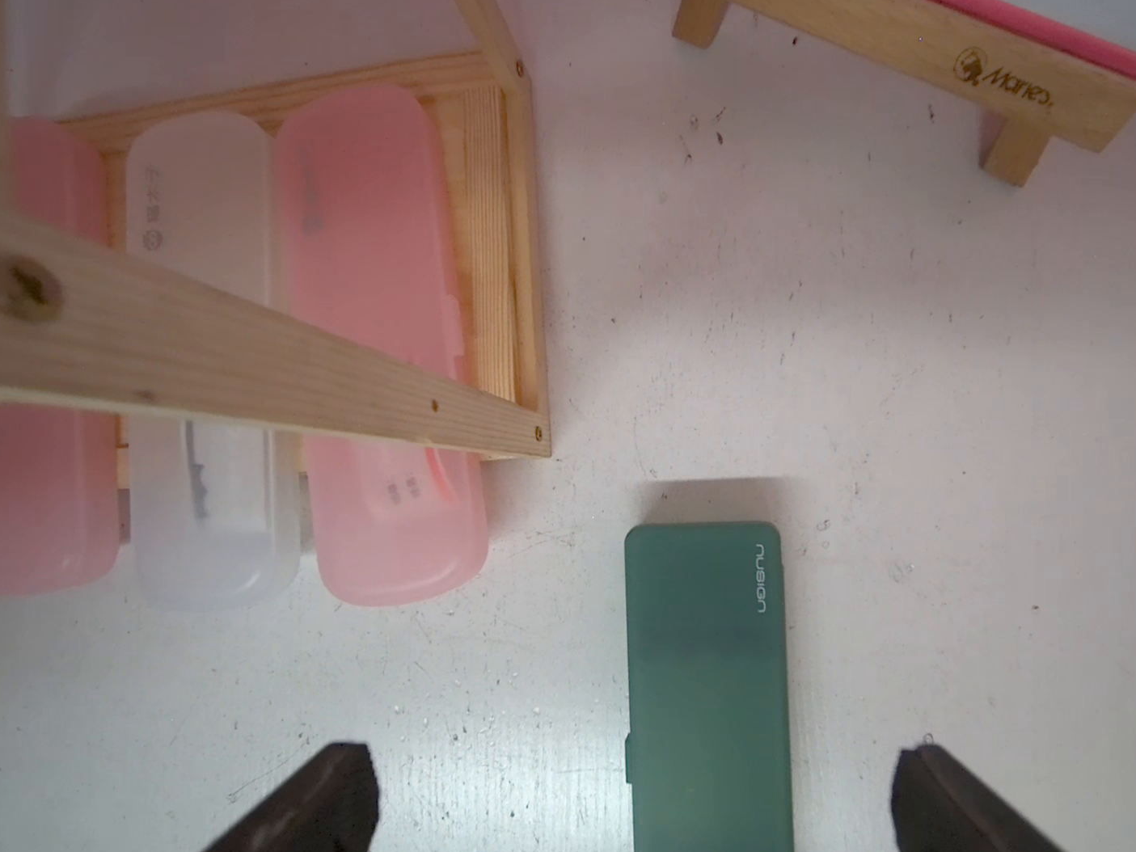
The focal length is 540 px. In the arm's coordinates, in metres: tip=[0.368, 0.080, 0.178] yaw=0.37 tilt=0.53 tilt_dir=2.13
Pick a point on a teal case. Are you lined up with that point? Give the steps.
Teal case: at (708, 763)
Spot straight below the gripper: (681, 611)
Offset right in the picture ≈ 0.012 m
Offset up in the picture ≈ -0.059 m
Picture right, in the arm's axes = (cos(yaw), sin(yaw)) = (cos(0.37), sin(0.37)) = (0.932, 0.362)
Picture up, in the arm's axes = (-sin(yaw), cos(yaw)) = (-0.362, 0.932)
Move = offset right · picture right + offset up · picture up = 0.012 · (0.932, 0.362) + (-0.059) · (-0.362, 0.932) = (0.033, -0.051) m
Target = tip + move = (0.368, 0.080) + (0.033, -0.051) = (0.401, 0.029) m
Length of the move = √(0.033² + (-0.051)²) = 0.061 m
Lined up (within 0.02 m)? 0.061 ≥ 0.02, so no
